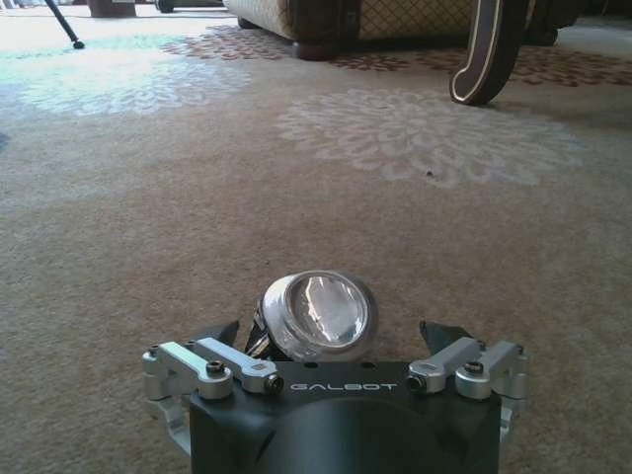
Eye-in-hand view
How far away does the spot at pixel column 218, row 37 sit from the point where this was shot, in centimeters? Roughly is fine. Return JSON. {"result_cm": 141}
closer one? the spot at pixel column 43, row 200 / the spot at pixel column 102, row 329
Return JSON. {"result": "spot at pixel column 102, row 329"}
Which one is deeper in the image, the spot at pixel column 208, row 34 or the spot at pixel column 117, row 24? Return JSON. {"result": "spot at pixel column 117, row 24"}
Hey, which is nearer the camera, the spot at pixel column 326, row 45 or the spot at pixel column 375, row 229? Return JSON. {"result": "spot at pixel column 375, row 229"}
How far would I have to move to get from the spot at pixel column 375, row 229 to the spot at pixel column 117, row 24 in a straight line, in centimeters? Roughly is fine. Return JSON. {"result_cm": 195}
